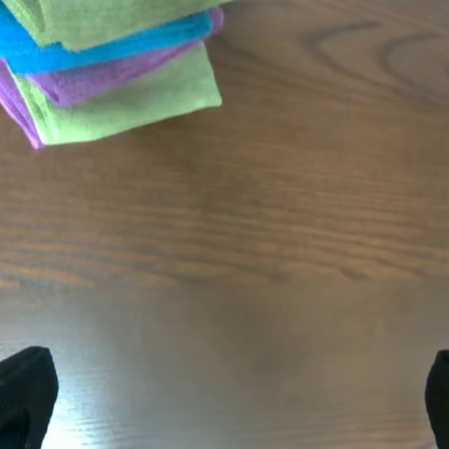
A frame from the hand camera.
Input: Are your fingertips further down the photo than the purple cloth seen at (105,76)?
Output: Yep.
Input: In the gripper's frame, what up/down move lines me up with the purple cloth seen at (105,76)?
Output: Move 1.6 inches up.
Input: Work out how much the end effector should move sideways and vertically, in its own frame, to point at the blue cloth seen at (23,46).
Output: Go 5.3 inches to the left and 2.4 inches up.
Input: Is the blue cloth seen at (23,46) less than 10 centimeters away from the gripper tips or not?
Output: Nope.
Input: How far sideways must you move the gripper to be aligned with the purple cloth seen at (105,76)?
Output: My estimate is 3.7 inches to the left.
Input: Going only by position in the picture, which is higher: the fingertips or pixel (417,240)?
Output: Pixel (417,240) is higher in the picture.
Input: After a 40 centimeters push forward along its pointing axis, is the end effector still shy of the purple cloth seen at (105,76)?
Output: Nope.
